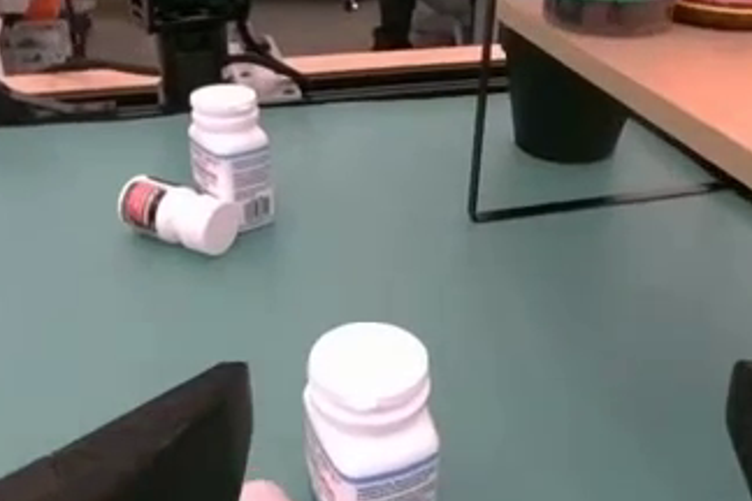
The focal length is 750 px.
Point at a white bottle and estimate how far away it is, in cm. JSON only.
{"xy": [370, 423], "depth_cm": 23.5}
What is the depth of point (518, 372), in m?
0.37
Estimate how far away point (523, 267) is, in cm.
45.1
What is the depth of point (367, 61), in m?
0.72
